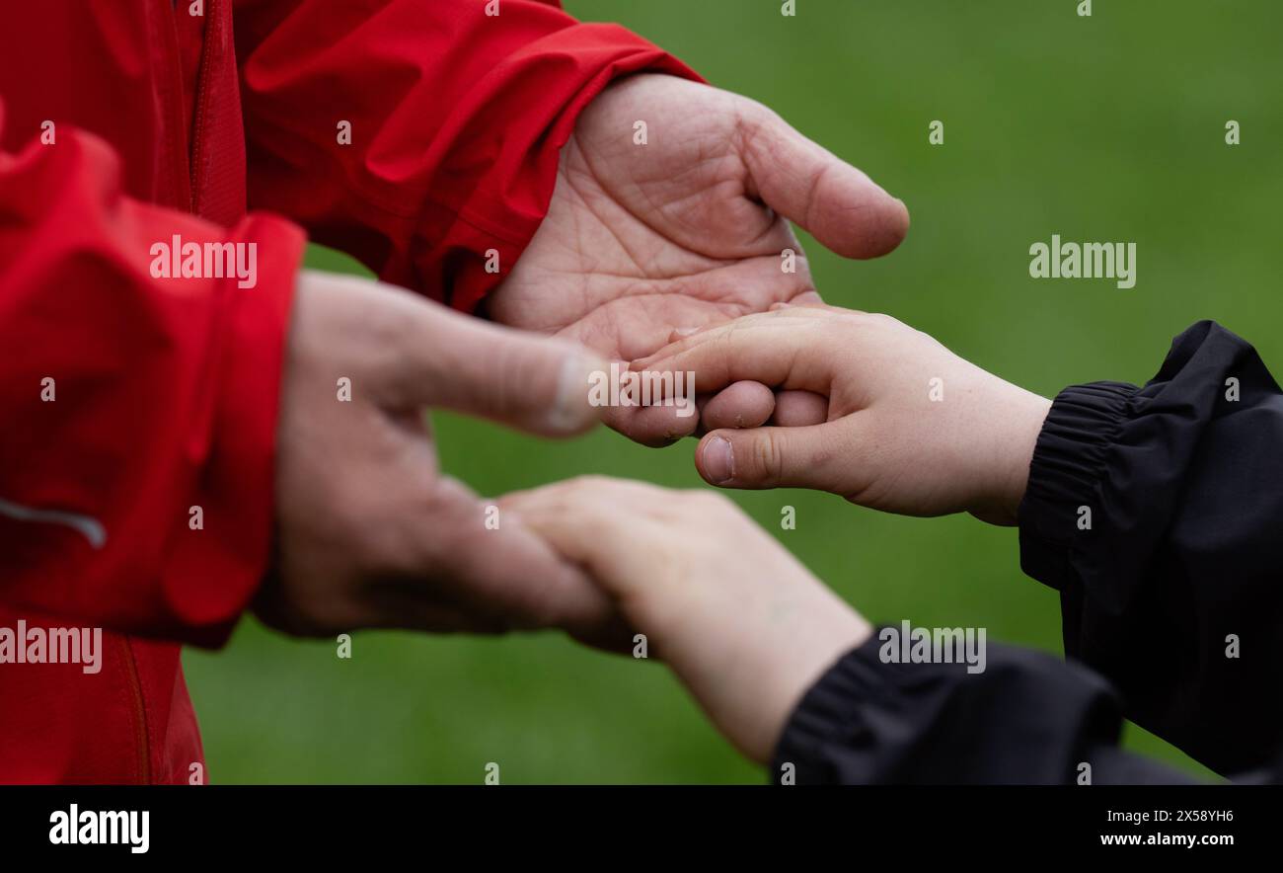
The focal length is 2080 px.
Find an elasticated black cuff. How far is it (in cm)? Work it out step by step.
Position in the image: (1068, 474)
Edge pixels: (1034, 577), (1101, 381)
Apparent size = sqrt((1101 - 1034)^2 + (577 - 381)^2) = 207 px
True size: about 6.5 cm
Depth = focal length * true size / apparent size = 2080 * 6.5 / 207 = 65.3 cm
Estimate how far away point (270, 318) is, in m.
0.511
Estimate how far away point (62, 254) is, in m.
0.495
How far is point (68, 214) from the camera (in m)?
0.498
